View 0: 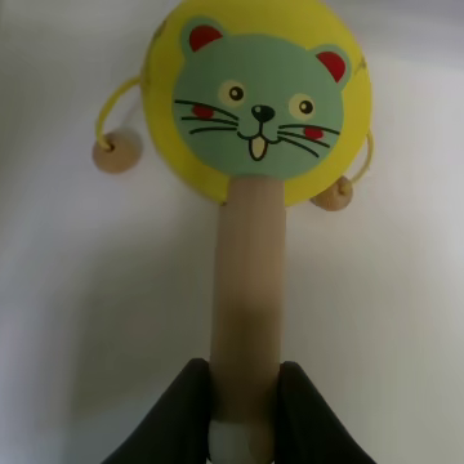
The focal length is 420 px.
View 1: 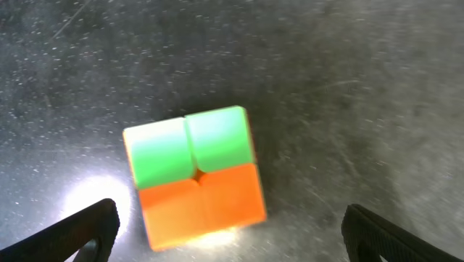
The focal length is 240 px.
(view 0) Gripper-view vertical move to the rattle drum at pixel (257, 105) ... Up
